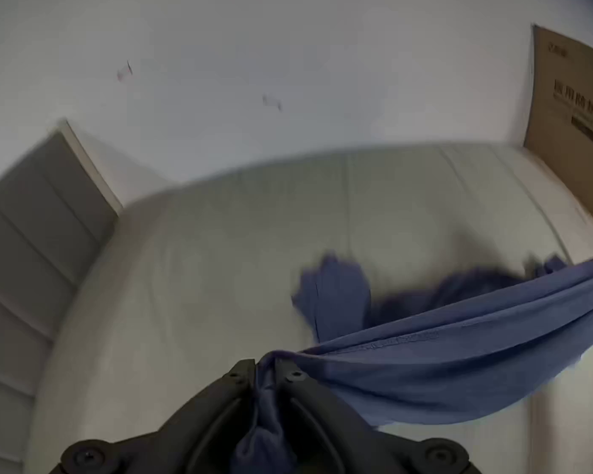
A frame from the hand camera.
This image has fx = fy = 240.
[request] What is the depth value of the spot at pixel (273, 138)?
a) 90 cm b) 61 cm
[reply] b
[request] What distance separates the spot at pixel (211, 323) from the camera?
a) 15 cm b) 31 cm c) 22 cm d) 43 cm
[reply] b
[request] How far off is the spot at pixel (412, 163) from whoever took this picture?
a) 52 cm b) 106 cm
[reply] a
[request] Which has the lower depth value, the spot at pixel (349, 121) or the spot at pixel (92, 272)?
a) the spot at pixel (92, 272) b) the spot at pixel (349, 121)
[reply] a
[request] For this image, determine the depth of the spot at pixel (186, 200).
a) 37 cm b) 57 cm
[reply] b
